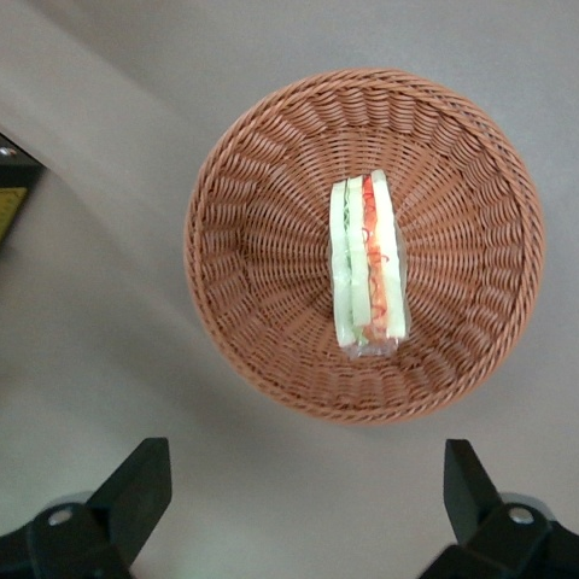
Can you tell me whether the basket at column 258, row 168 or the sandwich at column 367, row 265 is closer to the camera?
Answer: the sandwich
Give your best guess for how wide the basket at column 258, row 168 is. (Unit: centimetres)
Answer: 28.9 cm
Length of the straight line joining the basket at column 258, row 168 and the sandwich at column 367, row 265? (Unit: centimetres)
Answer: 14.1 cm
